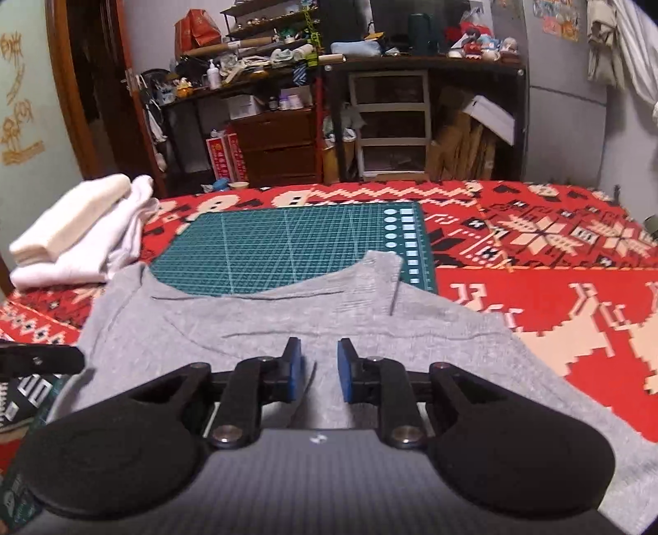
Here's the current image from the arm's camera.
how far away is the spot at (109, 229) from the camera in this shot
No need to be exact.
36 cm
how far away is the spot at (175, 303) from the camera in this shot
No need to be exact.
23 cm
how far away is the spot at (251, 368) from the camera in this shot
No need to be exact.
9 cm
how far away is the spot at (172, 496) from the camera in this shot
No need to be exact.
3 cm
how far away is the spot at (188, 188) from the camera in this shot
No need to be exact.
209 cm
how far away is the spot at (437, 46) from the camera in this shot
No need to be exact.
105 cm
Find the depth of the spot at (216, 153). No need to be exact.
185 cm
